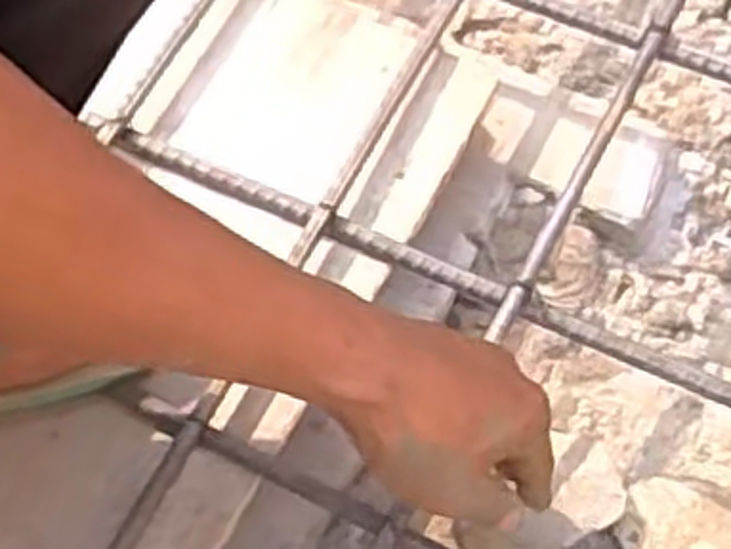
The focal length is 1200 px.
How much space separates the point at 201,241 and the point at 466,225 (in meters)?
0.35

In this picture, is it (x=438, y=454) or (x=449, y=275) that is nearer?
(x=438, y=454)

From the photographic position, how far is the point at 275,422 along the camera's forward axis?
23.32 inches

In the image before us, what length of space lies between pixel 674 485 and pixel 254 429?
0.767ft

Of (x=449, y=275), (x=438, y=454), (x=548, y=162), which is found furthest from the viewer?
(x=548, y=162)

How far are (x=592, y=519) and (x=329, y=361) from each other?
0.26m

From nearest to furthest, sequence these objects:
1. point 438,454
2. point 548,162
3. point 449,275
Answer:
point 438,454, point 449,275, point 548,162

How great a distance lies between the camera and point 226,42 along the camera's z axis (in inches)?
27.77

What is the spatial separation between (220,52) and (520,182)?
0.19 m

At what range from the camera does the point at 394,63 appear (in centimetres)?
69.2

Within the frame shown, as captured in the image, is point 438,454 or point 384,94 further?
point 384,94

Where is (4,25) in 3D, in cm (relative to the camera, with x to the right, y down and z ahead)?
(-10.4, -7.2, 36.1)

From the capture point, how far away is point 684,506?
639 millimetres

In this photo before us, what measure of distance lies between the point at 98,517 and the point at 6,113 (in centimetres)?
30.9

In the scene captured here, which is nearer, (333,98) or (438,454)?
(438,454)

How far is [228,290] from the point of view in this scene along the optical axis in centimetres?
38.9

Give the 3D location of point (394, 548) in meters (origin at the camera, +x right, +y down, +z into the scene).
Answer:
(0.014, 0.131, 0.569)

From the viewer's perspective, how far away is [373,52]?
0.70 meters

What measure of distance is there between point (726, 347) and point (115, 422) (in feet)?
1.19

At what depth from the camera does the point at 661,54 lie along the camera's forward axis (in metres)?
0.68

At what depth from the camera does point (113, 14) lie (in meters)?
0.38

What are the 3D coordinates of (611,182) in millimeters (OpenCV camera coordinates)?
(147, -55, 716)

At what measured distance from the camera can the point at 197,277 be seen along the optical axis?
0.38 m
